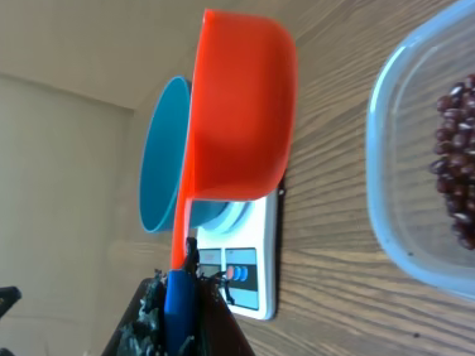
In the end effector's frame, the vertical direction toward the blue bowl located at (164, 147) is down.
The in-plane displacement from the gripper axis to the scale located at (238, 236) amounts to 45 millimeters right and 178 millimeters down.
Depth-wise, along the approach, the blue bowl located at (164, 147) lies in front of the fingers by 398 millimeters.
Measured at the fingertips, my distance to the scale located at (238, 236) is 325 millimeters.
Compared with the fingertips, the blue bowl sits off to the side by 36 millimeters left.
